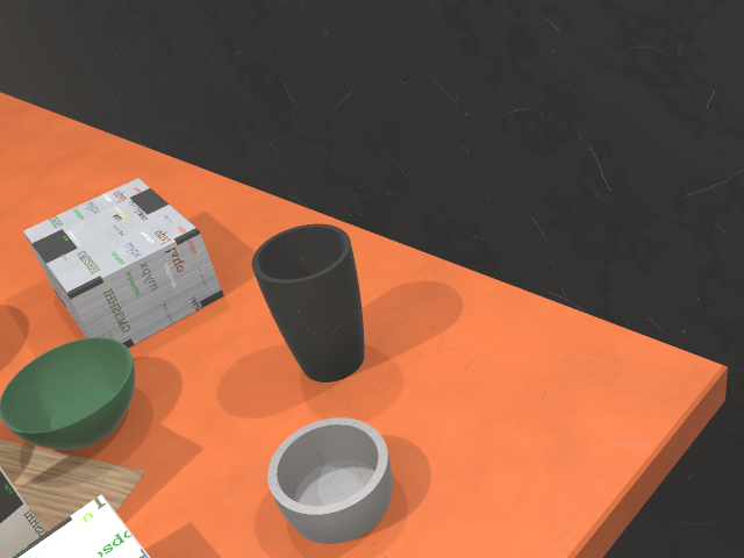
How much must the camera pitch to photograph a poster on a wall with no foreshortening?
approximately 35 deg
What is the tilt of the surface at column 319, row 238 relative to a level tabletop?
approximately 89 deg
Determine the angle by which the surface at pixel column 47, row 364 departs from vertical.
approximately 13 deg
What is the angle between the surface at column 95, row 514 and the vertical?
approximately 90 deg
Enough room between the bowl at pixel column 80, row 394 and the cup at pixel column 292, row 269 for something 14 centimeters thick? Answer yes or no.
no
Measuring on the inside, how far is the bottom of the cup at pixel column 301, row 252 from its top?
approximately 8 centimeters
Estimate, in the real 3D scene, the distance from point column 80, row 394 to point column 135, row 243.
approximately 11 centimeters
